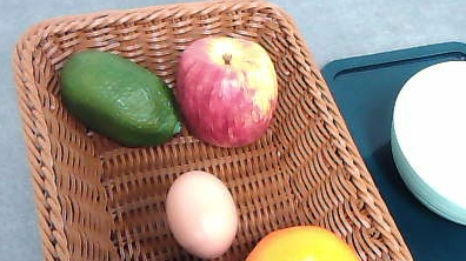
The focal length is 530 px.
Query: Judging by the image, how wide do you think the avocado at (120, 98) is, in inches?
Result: 2.1
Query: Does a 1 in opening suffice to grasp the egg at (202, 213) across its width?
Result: No.
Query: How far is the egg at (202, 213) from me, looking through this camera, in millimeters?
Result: 328
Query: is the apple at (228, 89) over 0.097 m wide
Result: No.
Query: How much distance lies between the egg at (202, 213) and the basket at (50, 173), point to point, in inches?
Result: 3.6
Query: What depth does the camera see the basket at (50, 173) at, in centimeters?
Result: 31.1
